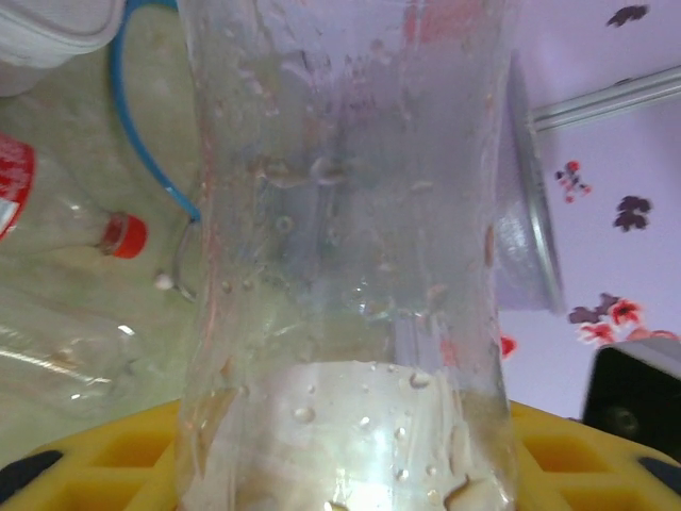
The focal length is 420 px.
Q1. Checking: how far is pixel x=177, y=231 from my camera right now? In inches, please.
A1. 14.3 inches

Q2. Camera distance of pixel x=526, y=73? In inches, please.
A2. 23.8 inches

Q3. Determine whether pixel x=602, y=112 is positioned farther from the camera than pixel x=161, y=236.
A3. yes

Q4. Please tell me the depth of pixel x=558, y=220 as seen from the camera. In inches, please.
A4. 26.7 inches

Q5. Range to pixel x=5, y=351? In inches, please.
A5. 9.5 inches

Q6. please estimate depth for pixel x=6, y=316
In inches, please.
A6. 9.7 inches

